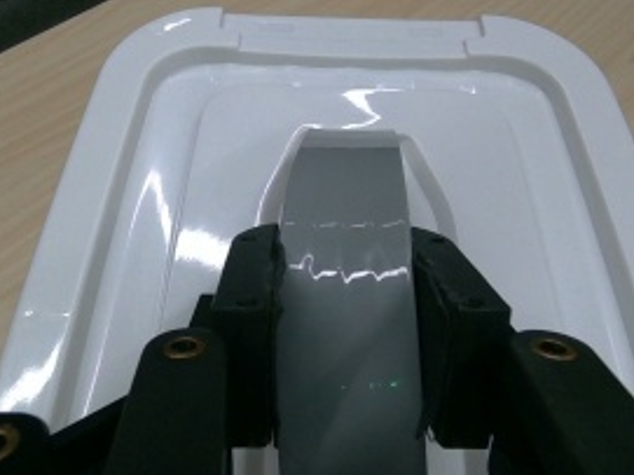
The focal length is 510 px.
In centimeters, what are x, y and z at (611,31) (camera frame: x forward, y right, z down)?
(42.0, 23.7, -16.6)

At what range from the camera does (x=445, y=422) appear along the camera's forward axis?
0.081m

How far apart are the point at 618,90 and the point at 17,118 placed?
438 mm

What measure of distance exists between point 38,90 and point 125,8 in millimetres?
109

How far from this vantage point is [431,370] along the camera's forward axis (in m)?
0.084

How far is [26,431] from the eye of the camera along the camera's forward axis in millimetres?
59

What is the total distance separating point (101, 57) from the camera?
1.269 ft

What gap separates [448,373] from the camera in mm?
79

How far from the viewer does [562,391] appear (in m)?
0.064

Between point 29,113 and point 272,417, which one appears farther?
point 29,113

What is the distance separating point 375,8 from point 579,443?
1.405ft

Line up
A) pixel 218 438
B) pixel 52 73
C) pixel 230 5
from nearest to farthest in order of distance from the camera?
1. pixel 218 438
2. pixel 52 73
3. pixel 230 5

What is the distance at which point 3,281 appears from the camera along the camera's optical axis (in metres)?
0.285

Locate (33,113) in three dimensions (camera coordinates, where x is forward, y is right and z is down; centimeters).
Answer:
(35.4, -20.3, -8.9)

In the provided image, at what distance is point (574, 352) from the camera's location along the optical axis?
7.2 cm

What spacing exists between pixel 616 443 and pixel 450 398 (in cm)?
2.7

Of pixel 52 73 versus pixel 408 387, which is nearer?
pixel 408 387

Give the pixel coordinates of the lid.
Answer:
(148, 197)
